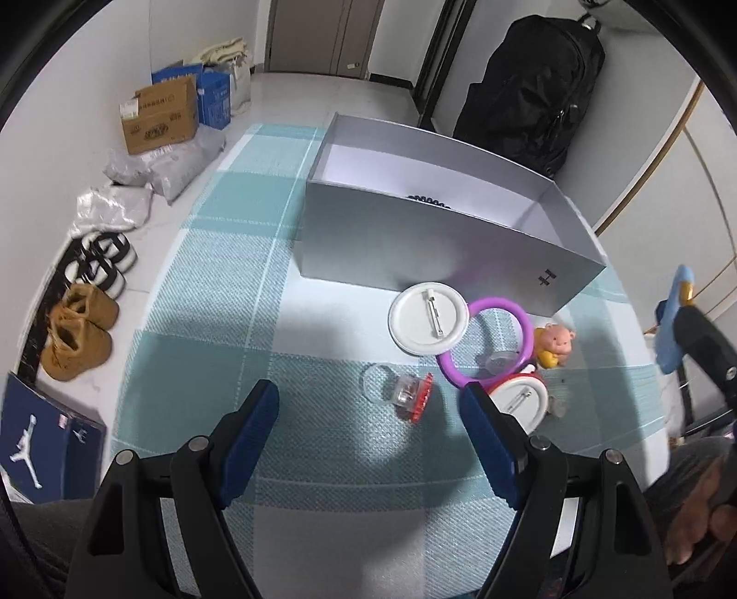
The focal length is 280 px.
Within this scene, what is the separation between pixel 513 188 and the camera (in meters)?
0.193

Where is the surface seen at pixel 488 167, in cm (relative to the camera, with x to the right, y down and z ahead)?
(9.1, -11.1, 18.1)

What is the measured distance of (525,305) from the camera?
0.558ft

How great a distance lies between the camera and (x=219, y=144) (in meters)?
0.833

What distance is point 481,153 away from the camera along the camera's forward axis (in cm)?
17.2

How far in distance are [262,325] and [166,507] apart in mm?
104

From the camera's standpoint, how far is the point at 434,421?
12.8 centimetres

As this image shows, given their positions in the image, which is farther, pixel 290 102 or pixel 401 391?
pixel 290 102

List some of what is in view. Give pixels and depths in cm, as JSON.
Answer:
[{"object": "worktop", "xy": [207, 277], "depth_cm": 14.1}]

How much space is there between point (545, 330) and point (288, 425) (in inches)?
6.19

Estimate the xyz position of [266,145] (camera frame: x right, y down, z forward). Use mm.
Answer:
(-96, -158, 221)

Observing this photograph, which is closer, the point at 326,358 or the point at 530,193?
the point at 326,358

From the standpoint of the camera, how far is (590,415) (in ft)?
0.473

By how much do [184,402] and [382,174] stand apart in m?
0.194

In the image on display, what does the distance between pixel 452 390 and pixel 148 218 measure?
95.7 centimetres

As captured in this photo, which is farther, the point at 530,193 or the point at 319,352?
the point at 530,193

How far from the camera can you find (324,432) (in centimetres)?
11.6

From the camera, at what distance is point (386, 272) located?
0.491ft
